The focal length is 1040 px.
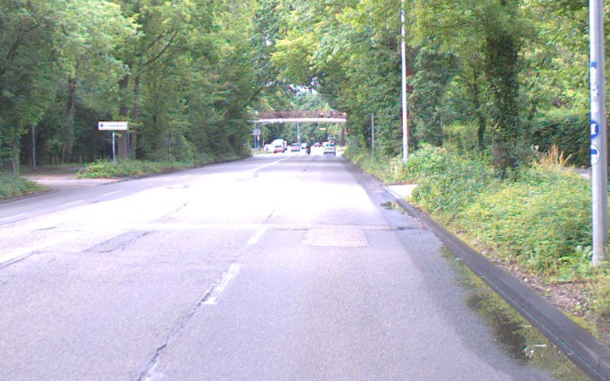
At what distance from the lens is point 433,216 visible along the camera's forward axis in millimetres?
19999

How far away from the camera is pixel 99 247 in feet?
49.1

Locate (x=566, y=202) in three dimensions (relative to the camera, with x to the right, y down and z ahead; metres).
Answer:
(3.18, 0.14, 12.57)

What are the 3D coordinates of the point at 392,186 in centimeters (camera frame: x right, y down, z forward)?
(288, -12, 3410)

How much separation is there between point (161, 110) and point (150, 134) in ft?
8.70

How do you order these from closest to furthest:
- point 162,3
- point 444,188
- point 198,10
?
1. point 444,188
2. point 162,3
3. point 198,10

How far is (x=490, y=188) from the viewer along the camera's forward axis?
53.5ft

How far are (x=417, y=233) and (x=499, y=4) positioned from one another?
4.40m

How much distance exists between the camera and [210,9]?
58.3m

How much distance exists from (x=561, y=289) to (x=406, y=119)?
3374 cm

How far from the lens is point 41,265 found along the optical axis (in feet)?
41.6

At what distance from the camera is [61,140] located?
79.4 metres

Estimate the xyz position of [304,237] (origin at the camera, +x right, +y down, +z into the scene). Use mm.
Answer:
(2, 718, 16687)

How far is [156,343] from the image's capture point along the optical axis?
25.6 ft

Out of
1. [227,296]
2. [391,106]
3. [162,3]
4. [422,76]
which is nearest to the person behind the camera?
[227,296]

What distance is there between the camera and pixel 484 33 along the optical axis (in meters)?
18.7

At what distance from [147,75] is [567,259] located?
6043 cm

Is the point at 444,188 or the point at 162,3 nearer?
the point at 444,188

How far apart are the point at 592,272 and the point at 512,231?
4165 millimetres

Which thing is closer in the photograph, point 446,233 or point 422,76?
point 446,233

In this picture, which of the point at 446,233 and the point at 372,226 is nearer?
the point at 446,233

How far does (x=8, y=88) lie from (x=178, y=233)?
19.5m

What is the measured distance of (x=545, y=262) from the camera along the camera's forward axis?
437 inches
